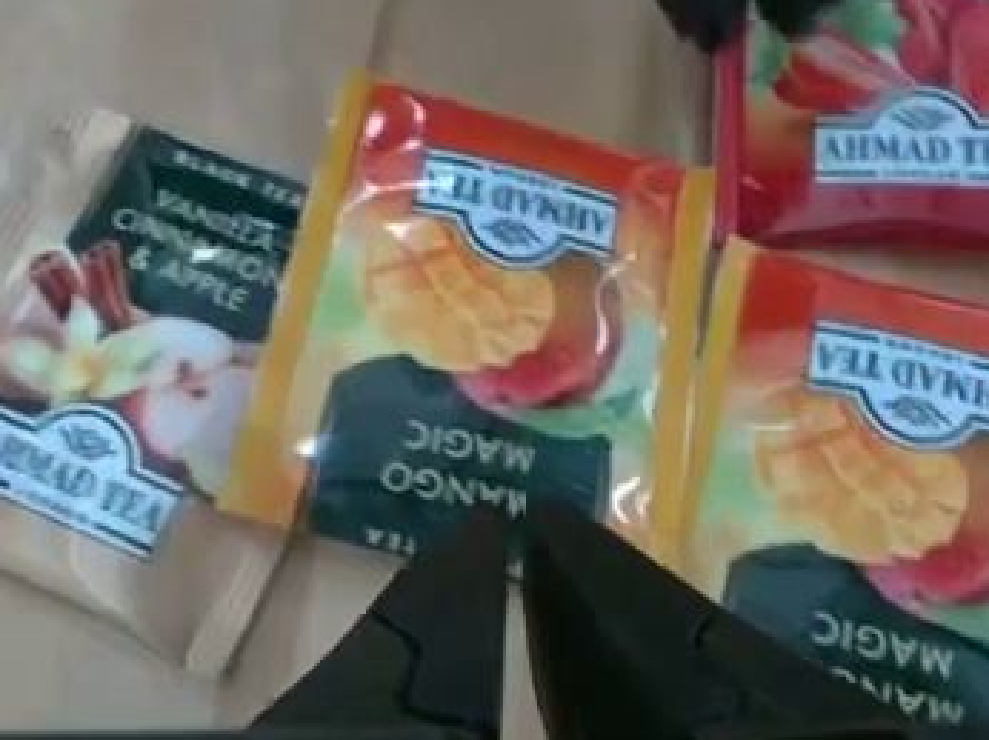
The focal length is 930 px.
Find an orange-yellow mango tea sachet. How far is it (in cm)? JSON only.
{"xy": [484, 327], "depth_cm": 13.9}
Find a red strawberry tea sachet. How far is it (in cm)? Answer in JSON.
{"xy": [930, 124], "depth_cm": 14.7}
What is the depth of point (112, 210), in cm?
15.1
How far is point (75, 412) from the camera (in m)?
0.138
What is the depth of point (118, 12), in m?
0.167
